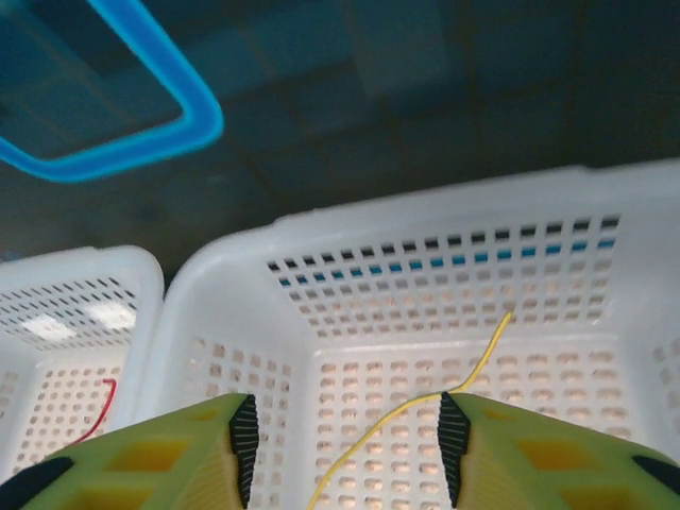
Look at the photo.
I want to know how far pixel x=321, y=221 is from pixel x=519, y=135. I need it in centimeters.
9.9 centimeters
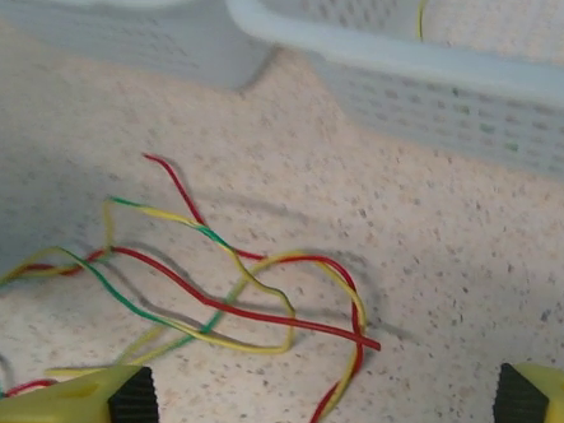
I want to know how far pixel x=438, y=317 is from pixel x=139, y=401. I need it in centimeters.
16.1 centimeters
